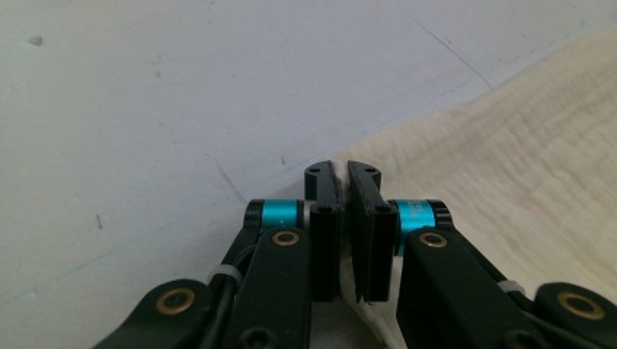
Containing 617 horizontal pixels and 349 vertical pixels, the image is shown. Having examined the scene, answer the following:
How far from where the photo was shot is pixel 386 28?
18.4 cm

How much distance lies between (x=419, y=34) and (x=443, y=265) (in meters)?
0.164

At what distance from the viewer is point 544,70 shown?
18.2 centimetres

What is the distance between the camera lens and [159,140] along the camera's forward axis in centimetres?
12.3

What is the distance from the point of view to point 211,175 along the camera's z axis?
0.386 feet

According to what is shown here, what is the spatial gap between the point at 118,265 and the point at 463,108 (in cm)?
15.9

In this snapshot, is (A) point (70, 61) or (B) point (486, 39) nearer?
(A) point (70, 61)

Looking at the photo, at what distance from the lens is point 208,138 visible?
126mm

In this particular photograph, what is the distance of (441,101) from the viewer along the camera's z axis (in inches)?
6.15

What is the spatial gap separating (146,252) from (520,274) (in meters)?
0.128

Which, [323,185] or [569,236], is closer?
[323,185]

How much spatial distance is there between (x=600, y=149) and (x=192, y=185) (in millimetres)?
188

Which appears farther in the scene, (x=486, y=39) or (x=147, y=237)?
(x=486, y=39)

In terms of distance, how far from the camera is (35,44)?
142 millimetres

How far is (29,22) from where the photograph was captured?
0.149m

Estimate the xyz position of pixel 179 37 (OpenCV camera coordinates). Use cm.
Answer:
(-6.5, -6.9, 15.7)

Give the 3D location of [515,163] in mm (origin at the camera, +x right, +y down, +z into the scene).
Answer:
(93, -5, 140)

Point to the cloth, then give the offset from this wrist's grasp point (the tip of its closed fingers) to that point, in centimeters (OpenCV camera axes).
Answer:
(510, 159), offset (8.1, -1.4, 2.8)
